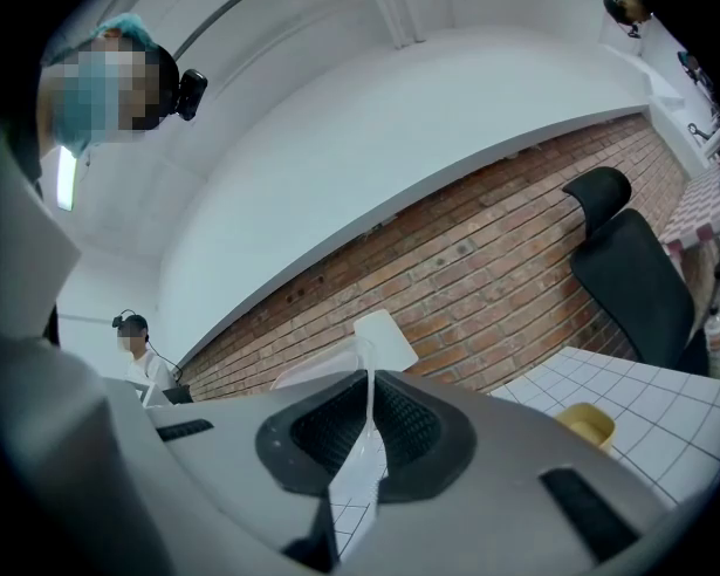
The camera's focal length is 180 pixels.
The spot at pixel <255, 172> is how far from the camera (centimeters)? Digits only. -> 88.6
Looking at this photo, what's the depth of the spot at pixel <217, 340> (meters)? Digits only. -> 1.090
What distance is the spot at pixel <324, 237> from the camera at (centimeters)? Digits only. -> 60.2
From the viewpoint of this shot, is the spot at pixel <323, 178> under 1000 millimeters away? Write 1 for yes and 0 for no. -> 1
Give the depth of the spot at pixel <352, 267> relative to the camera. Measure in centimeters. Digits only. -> 70.3
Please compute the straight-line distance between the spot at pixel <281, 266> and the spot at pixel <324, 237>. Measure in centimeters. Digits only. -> 22.0
